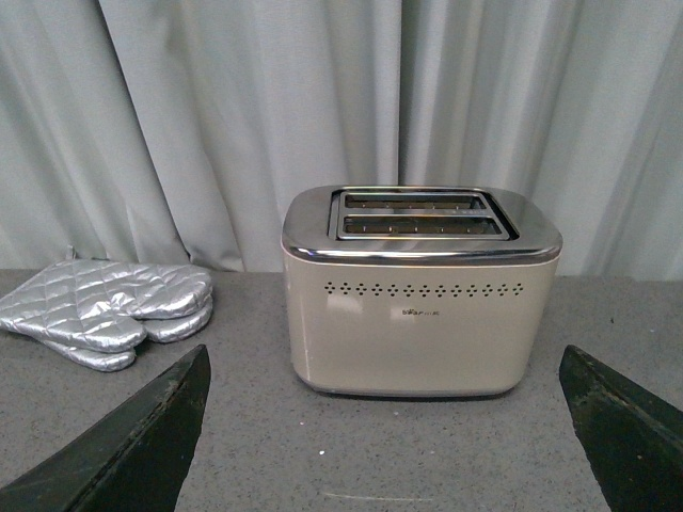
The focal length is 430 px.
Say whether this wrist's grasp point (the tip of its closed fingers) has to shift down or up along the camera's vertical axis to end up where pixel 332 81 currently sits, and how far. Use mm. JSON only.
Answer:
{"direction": "up", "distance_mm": 238}

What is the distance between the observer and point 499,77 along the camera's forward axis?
0.527 metres

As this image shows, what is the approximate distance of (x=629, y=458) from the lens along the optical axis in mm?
79

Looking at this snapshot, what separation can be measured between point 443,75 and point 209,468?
496 millimetres

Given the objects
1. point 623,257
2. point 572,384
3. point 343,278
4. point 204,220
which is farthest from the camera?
point 623,257

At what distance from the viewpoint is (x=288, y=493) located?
13.90 inches

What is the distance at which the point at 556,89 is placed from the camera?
548 millimetres

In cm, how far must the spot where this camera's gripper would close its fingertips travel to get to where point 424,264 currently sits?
24.9

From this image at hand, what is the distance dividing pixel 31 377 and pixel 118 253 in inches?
9.31

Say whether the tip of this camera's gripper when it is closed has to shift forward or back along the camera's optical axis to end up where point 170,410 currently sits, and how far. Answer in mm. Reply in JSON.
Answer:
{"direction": "back", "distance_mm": 21}

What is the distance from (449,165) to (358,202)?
22.1 centimetres

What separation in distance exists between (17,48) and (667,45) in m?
0.743

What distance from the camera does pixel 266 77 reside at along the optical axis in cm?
49.3

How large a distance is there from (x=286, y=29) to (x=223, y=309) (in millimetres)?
352

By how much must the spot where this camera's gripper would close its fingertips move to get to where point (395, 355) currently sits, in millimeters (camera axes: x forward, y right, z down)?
(295, 42, 66)

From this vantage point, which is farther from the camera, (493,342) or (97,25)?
(97,25)

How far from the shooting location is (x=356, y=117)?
552mm

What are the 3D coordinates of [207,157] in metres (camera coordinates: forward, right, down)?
(0.583, -0.185, -0.143)

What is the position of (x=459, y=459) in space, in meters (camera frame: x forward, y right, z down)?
(0.380, 0.105, 0.178)

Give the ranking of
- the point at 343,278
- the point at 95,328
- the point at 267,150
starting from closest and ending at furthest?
the point at 343,278
the point at 95,328
the point at 267,150

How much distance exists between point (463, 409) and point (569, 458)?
9.9cm

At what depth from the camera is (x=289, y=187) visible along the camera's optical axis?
0.572m

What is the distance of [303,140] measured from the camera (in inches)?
21.14

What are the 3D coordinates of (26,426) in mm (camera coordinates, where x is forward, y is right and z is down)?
(414, -310, 162)

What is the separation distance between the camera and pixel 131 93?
50.4 cm

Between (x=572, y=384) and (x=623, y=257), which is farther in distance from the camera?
(x=623, y=257)

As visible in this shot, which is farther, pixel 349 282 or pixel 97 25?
pixel 97 25
